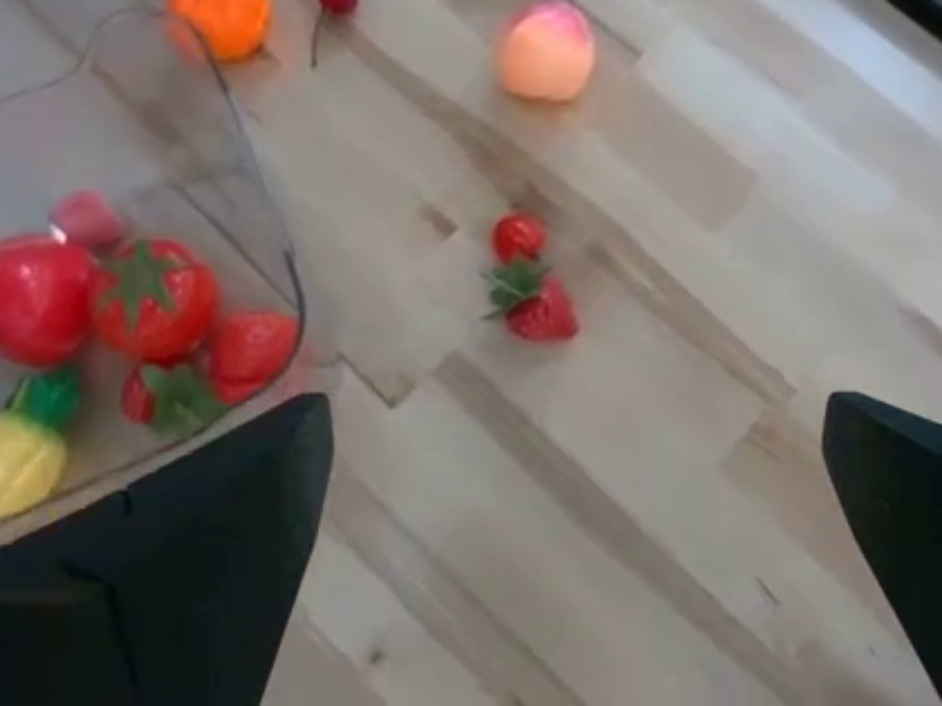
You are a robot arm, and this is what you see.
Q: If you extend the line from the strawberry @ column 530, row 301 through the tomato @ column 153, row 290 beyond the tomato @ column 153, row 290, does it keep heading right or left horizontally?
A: Left
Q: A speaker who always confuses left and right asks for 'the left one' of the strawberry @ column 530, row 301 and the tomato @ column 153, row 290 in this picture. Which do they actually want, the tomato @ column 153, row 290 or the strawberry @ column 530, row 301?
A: The strawberry
